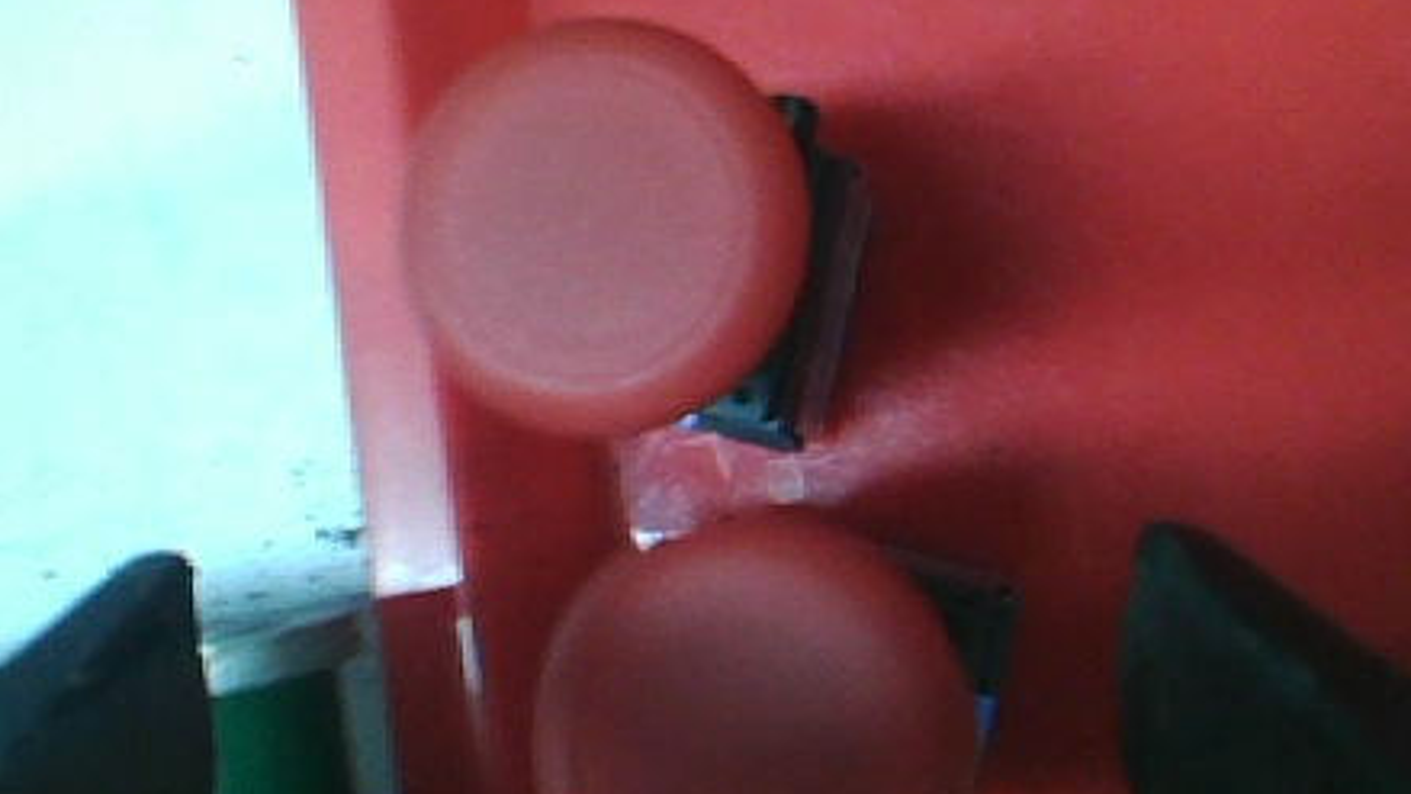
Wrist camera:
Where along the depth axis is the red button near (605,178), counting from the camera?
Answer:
5.6in.
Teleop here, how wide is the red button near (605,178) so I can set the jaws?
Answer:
1.5in.
